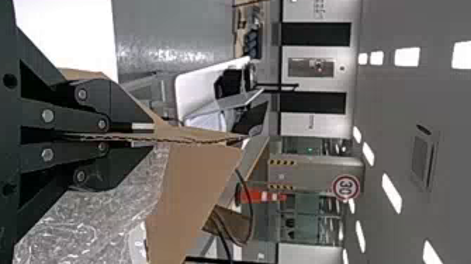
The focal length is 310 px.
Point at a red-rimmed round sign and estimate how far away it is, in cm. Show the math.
Pixel: (346, 184)
Edge pixels: (333, 187), (359, 187)
Size in the image = 359 - 333 = 26 px
True size ≈ 43.3 cm
Distance from the camera = focal length × true size / size in the image = 310 × 43.3 / 26 = 516.3 cm
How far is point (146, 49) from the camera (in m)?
2.298
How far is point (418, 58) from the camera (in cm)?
440.4
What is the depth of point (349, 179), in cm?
519.7
